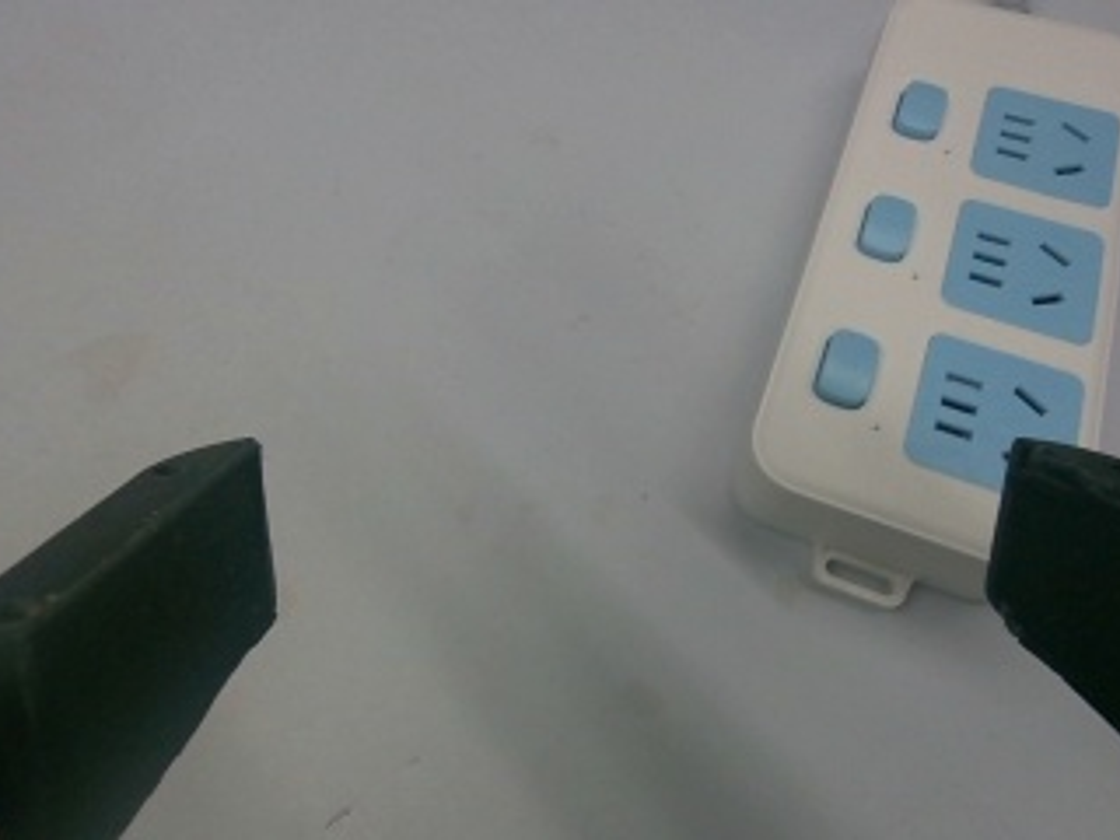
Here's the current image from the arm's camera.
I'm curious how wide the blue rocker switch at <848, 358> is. 0.5 inches
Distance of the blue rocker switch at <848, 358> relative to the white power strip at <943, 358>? 0.9 inches
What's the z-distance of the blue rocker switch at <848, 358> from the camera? 6.7 inches
